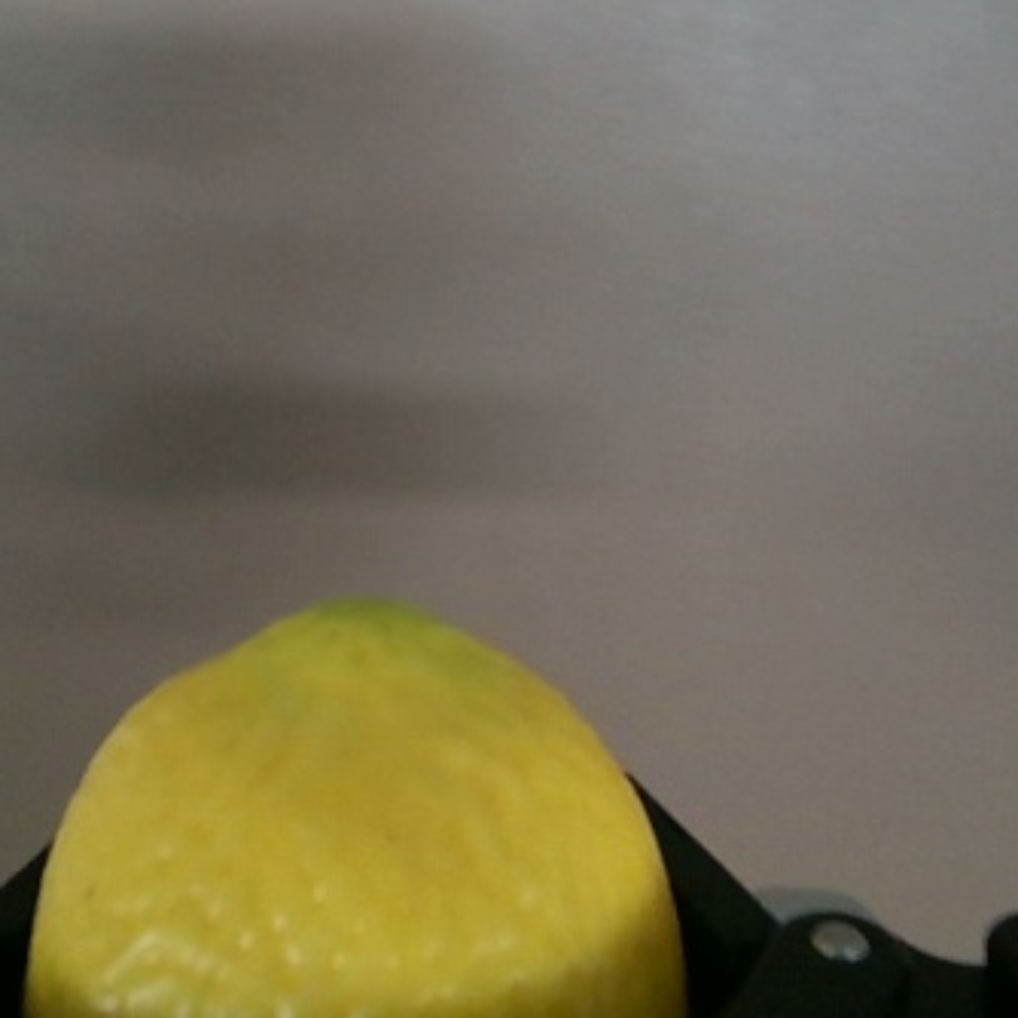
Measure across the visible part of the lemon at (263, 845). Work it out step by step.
Actual size ~ 5.9 cm
Edges: (53, 845), (653, 845)
Apparent size = 653 - 53 = 600 px
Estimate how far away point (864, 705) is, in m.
0.317
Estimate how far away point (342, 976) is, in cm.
9.8
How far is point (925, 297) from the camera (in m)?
0.292
